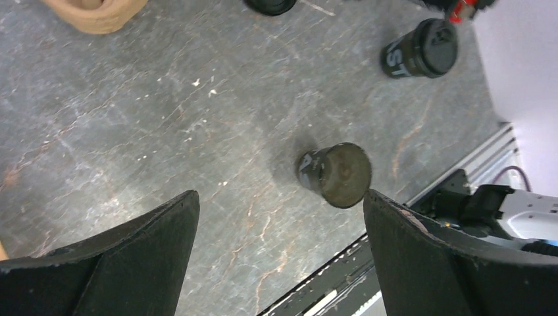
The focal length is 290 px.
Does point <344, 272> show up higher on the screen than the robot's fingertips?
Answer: No
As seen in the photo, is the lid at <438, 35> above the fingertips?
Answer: Yes
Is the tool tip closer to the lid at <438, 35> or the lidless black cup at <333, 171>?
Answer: The lidless black cup
